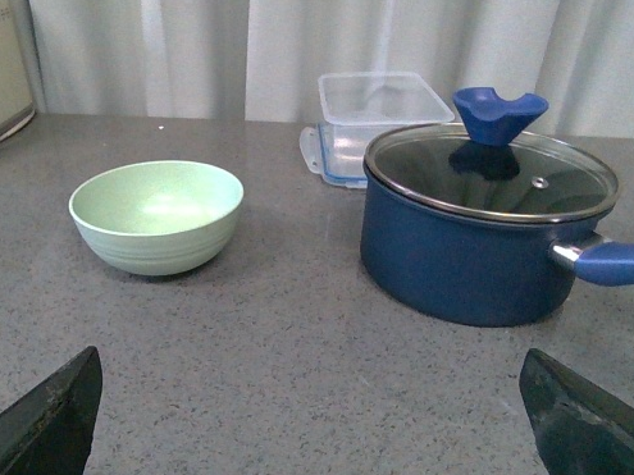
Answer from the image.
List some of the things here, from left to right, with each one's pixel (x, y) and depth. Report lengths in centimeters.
1. light green bowl: [149, 218], 44.5 cm
2. clear plastic container: [357, 108], 71.2 cm

